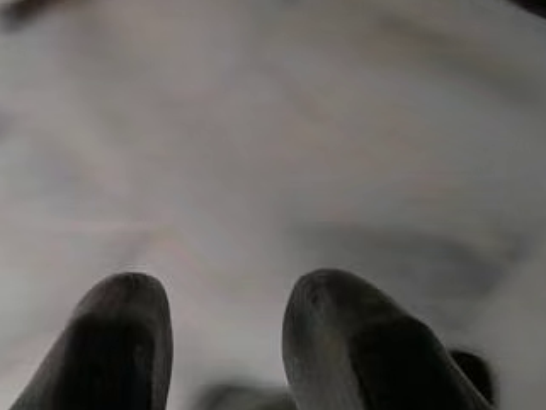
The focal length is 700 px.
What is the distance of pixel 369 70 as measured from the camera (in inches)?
31.05

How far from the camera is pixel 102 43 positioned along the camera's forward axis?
73.4 cm

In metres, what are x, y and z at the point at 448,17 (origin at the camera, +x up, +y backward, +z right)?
(0.207, -0.819, 0.192)

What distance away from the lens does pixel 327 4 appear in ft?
2.599

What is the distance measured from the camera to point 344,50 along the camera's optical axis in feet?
2.581

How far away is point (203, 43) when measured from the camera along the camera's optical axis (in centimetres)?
75.1

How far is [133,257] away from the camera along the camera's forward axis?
63.3 centimetres

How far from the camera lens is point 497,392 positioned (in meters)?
0.673

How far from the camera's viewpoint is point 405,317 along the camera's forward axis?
0.270ft

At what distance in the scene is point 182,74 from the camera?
2.413 ft

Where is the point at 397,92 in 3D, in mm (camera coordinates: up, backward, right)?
(121, -791, 133)
